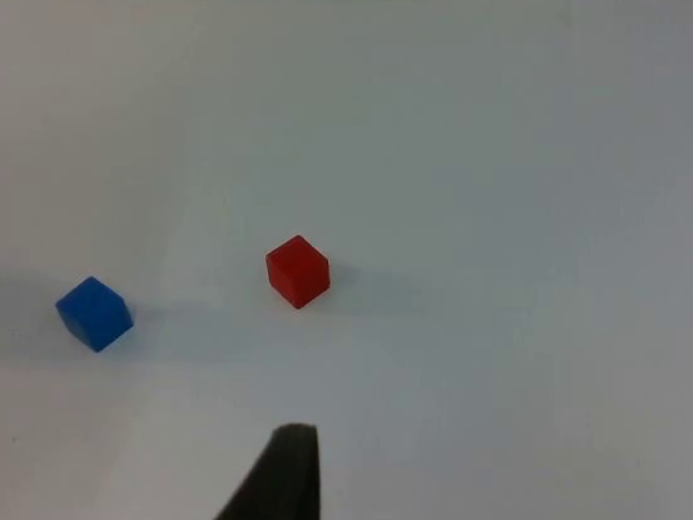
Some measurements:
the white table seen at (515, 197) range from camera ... 0.553 m
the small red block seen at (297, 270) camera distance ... 0.480 m
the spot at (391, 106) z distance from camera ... 0.629 m
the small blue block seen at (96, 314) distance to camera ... 0.469 m
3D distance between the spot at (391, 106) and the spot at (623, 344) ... 0.274 m
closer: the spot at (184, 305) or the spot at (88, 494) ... the spot at (88, 494)
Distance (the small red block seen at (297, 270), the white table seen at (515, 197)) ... 0.177 m
